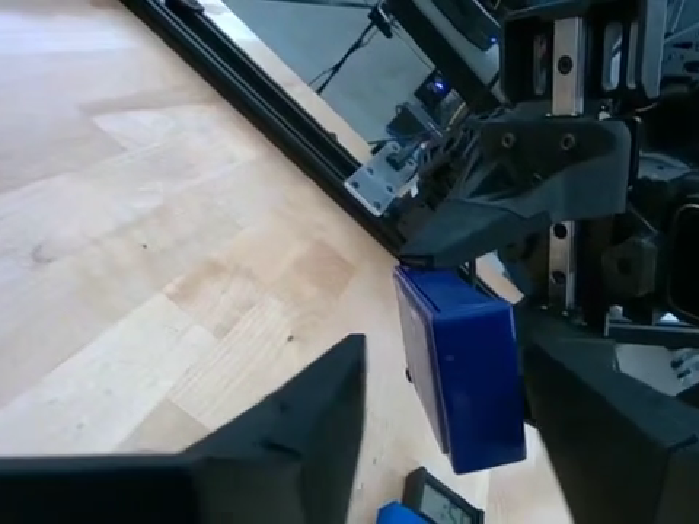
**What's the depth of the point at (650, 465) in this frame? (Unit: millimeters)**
About 57 mm

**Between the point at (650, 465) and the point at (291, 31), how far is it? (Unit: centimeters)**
About 346 cm

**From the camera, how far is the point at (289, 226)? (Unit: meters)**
About 0.42 m

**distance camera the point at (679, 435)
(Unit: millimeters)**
About 56 mm

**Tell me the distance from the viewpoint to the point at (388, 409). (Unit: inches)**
About 14 in

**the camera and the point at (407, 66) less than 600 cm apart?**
Yep

